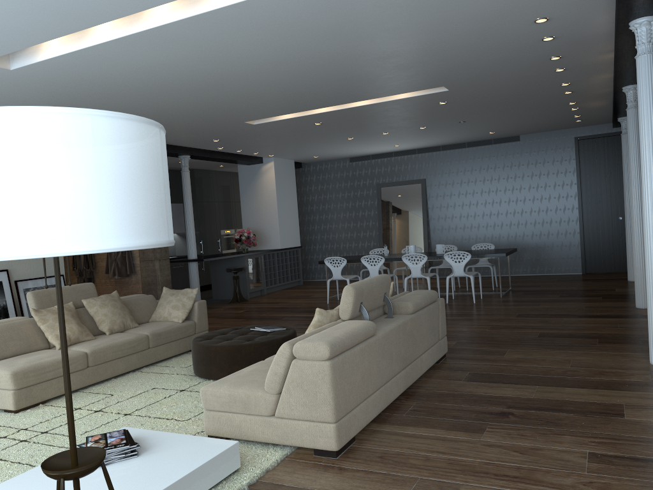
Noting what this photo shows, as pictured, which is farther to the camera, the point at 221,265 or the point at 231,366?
the point at 221,265

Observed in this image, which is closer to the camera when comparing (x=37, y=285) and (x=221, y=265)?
(x=37, y=285)

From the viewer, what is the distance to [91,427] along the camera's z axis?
4.20 m

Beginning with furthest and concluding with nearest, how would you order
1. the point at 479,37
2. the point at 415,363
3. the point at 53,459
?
the point at 479,37 → the point at 415,363 → the point at 53,459

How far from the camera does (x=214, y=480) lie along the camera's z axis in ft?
9.99

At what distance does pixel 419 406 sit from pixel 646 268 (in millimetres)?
2352

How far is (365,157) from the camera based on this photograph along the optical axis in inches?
543

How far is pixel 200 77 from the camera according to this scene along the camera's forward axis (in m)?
5.82

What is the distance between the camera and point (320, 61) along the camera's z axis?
18.3ft

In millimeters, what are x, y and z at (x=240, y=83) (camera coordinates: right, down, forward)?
(-940, -1759, 6154)

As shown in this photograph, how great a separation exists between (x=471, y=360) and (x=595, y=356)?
1.12 metres

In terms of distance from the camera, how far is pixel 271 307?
33.2 feet

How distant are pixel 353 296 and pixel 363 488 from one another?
1.44m

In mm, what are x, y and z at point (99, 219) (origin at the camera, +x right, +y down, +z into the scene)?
(-584, -66, 1453)

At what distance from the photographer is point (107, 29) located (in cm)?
456

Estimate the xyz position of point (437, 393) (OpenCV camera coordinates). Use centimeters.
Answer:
(87, 117, 447)

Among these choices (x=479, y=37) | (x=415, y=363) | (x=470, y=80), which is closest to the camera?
(x=415, y=363)

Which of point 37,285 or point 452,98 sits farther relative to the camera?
point 452,98

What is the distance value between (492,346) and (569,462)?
2870mm

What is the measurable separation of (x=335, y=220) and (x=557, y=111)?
612 cm

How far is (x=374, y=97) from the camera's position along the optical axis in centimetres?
738

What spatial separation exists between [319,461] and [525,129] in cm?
962

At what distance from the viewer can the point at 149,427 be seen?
4.12 metres
